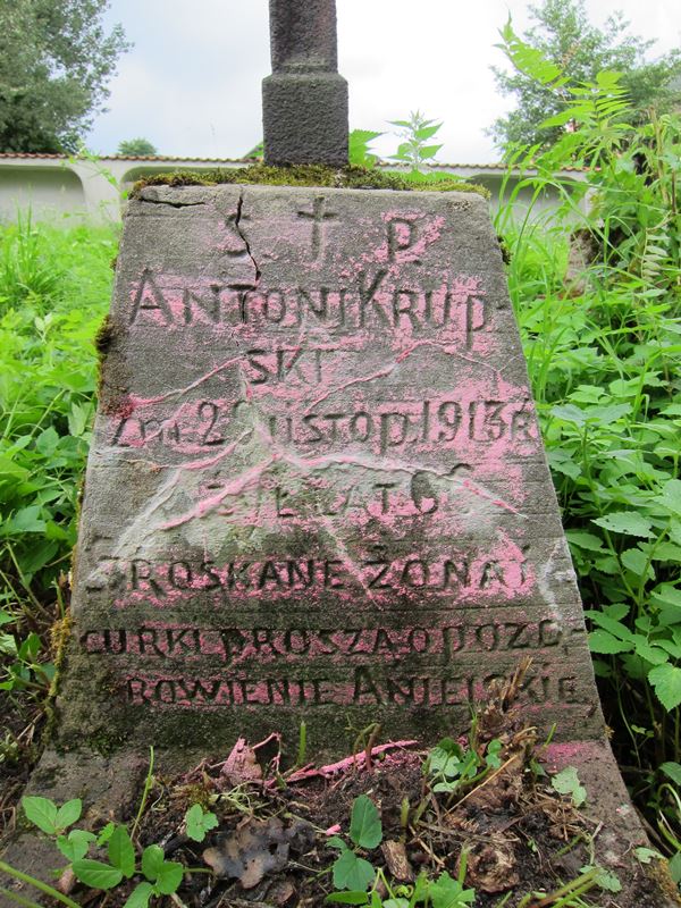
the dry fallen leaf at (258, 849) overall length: 97 mm
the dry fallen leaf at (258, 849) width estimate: 51 mm
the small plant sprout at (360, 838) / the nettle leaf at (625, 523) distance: 414 mm
